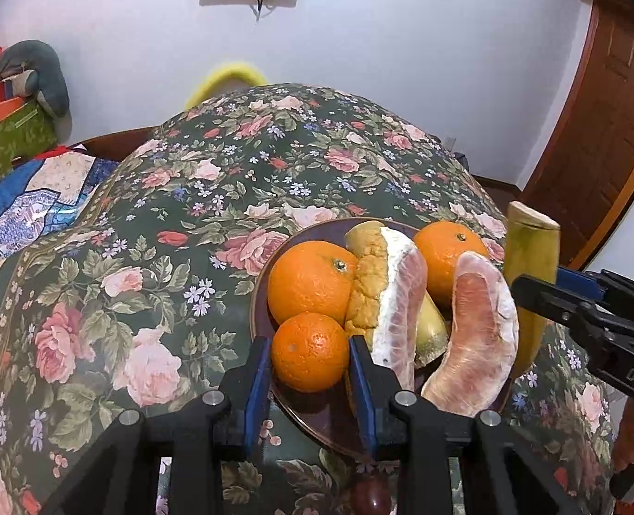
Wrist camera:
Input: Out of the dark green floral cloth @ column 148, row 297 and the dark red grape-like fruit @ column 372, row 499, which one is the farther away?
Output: dark green floral cloth
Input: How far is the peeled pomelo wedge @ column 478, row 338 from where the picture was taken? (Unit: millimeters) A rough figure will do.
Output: 136
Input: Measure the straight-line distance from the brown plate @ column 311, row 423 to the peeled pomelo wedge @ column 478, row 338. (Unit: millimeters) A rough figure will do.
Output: 100
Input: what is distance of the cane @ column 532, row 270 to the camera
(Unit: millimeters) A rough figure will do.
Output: 129
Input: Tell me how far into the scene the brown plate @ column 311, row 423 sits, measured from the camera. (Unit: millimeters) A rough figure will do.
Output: 126
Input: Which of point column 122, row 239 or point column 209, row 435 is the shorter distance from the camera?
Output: point column 209, row 435
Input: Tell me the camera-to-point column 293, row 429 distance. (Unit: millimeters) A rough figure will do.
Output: 130
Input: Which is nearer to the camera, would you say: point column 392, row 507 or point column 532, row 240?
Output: point column 392, row 507
